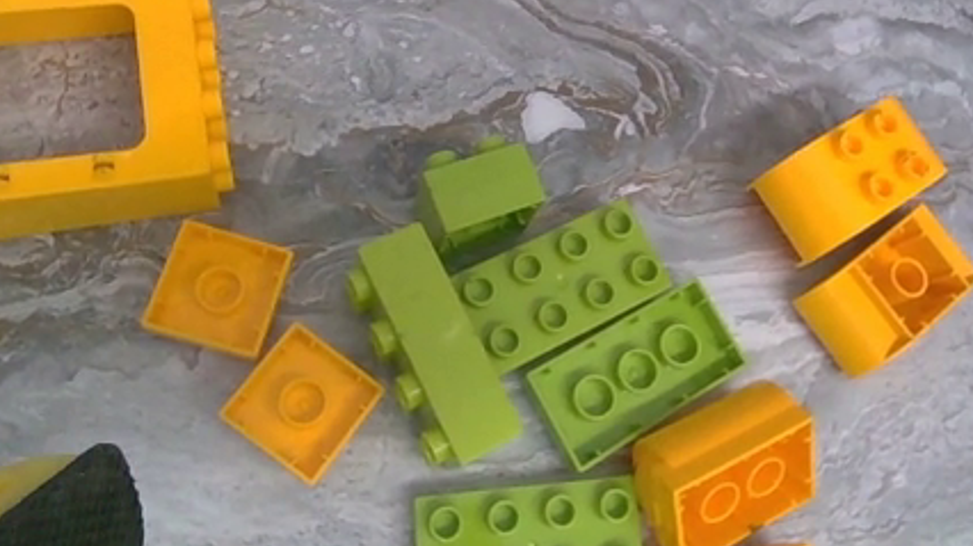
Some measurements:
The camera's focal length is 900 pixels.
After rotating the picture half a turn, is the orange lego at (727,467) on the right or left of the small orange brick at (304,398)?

Left.

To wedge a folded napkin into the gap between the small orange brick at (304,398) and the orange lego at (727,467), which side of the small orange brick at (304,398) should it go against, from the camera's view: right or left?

Right.

